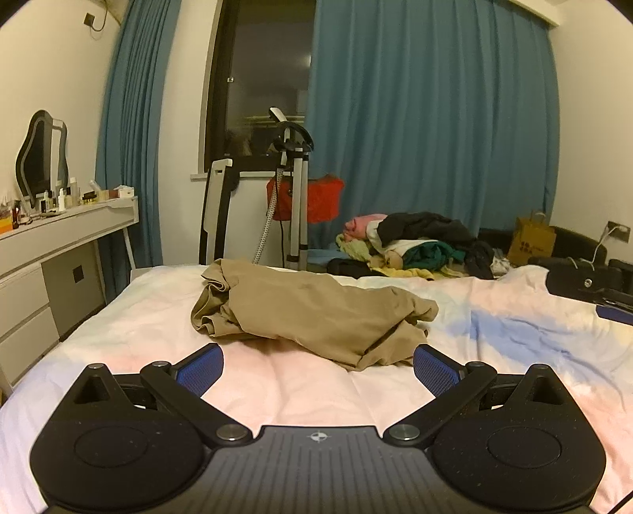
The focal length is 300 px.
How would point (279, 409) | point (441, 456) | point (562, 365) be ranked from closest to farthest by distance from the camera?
point (441, 456) < point (279, 409) < point (562, 365)

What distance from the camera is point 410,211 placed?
1.674m

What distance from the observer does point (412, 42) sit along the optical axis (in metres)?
1.318

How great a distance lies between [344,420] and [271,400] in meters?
0.096

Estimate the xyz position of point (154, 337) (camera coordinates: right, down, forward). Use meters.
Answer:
(-0.268, 0.096, 0.419)

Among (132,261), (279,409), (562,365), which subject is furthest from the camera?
(132,261)

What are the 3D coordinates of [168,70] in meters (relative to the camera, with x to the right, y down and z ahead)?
(-0.981, -1.335, 1.372)

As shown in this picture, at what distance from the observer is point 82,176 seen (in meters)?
1.313

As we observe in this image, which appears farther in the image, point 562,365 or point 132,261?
point 132,261

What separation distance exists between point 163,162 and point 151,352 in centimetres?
166.7

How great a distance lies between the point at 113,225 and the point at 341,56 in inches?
62.60

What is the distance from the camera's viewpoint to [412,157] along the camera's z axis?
1583mm

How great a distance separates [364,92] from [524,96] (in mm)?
1171

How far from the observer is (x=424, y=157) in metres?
1.569

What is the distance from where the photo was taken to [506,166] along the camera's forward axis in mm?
1574

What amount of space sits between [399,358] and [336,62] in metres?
1.636

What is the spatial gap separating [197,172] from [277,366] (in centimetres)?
163.8

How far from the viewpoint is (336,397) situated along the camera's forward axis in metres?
0.336

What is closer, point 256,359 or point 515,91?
point 256,359

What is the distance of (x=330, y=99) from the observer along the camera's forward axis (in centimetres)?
144.9

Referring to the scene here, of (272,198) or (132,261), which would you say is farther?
(132,261)

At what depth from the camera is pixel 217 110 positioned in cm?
163.3

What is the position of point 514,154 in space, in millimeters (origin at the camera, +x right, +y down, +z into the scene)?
(1291, -827, 1544)
